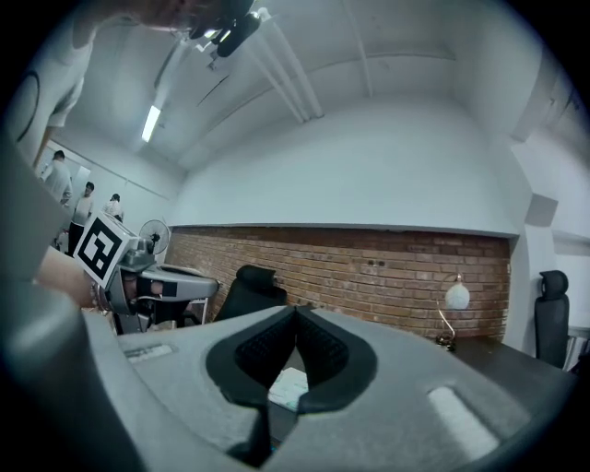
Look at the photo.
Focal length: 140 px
Q1. Find the distance between the point at <208, 144> and the camera. I need it in feet. Use a full sentence.
A1. Seen from the camera, the point at <208, 144> lies at a depth of 7.9 ft.

Q2. Please tell me the depth of the point at <301, 180> as seen from the camera. I need it in feet. Use a full sentence.
A2. The distance from the camera to the point at <301, 180> is 3.9 ft.

Q3. how far away is the point at <231, 247> from the camera in this shot
I need it in feet. Use a full sentence.
A3. The estimated depth of the point at <231, 247> from the camera is 5.2 ft.

Q4. The point at <330, 228> and the point at <410, 277>: which one is nearer to the camera? Use a full sentence.
A4. Between the point at <330, 228> and the point at <410, 277>, the one that comes first in depth is the point at <410, 277>.

Q5. please estimate depth for the point at <211, 256>
I need it in feet. Use a full sentence.
A5. The point at <211, 256> sits 5.7 ft from the camera.

Q6. How far apart, point to point, are the point at <410, 277> and the point at <301, 180>? I need it in feet. Use a full sentence.
A6. Taking depth into account, the point at <410, 277> and the point at <301, 180> are 3.7 ft apart.

Q7. How far does the camera sit from the point at <224, 262>? I need it in feet. Use a full sentence.
A7. The camera sees the point at <224, 262> at a depth of 5.1 ft.

Q8. how far is the point at <224, 262> from the point at <231, 247> in real life
I need it in feet. Use a full sentence.
A8. From the point at <231, 247> to the point at <224, 262> it is 0.7 ft.

